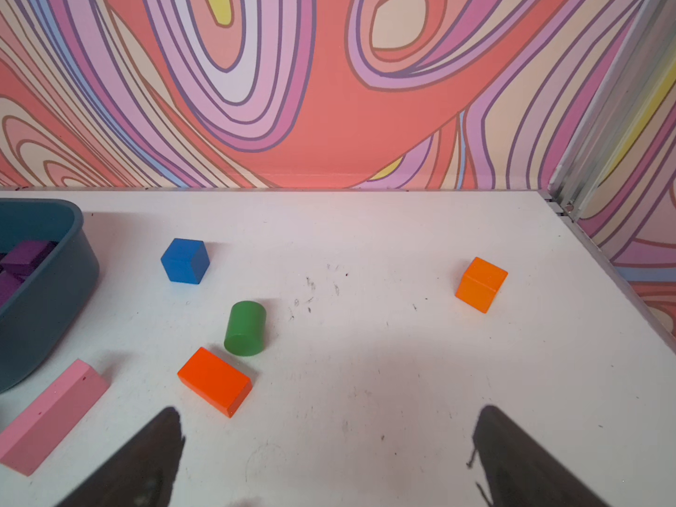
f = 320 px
Toward the bin at x=29, y=325 in the image: is the pink bar moved up or down?
1) up
2) down
1

pick left or right: which way must the pink bar move to be horizontally centred in the image?
1) left
2) right
2

Is the 0.06 m opening of the gripper too small for the pink bar?
1) No
2) Yes
1

